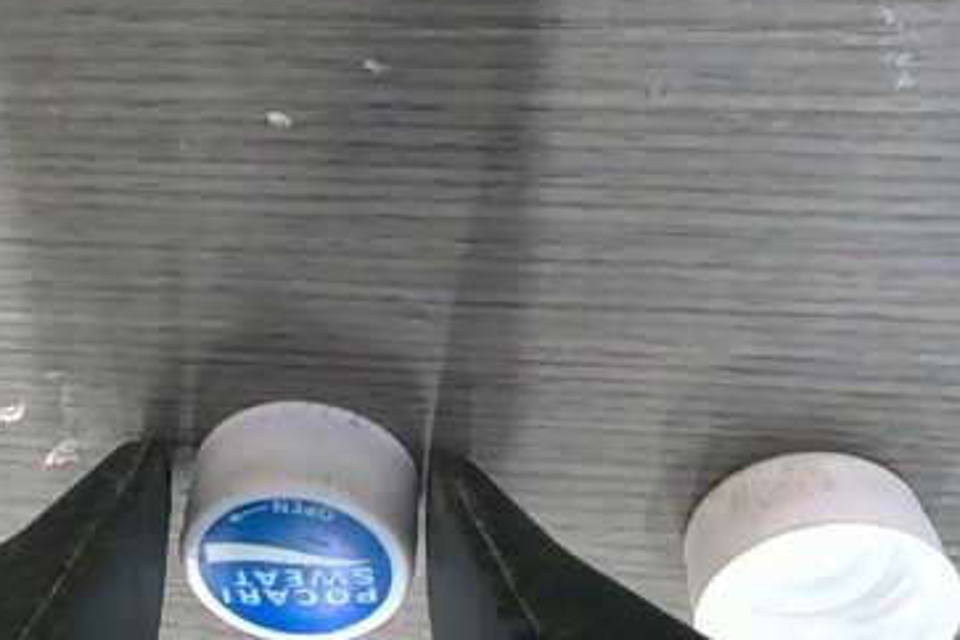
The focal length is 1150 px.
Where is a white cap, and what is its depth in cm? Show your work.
Pixel: (302, 477)
Opposite edges: (188, 507), (414, 539)
Size in pixels = √((414 - 188)² + (539 - 507)²) = 228 px
True size ≈ 2.8 cm
Distance from the camera = focal length × true size / size in pixels = 1150 × 2.8 / 228 = 14.1 cm
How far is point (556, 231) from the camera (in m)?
0.127
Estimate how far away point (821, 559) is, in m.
0.133
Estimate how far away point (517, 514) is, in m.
0.116
